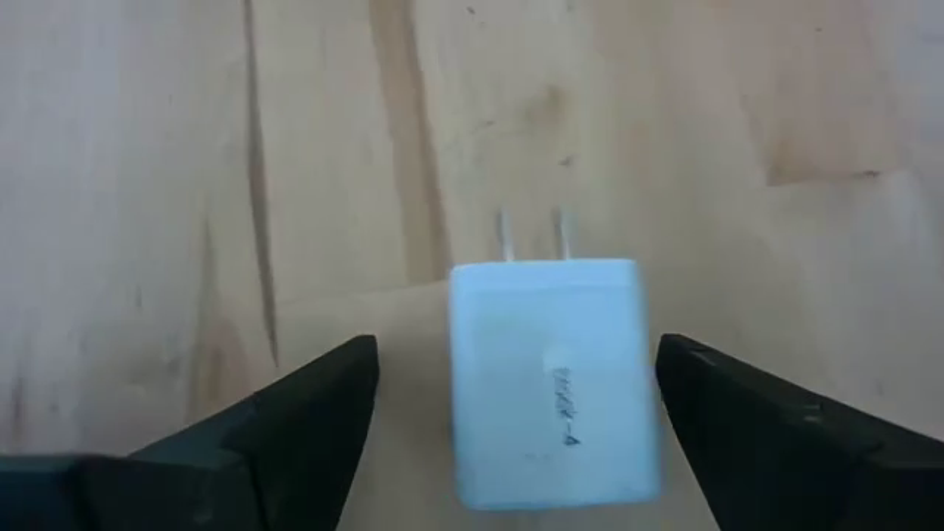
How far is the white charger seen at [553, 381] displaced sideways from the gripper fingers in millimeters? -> right: 4
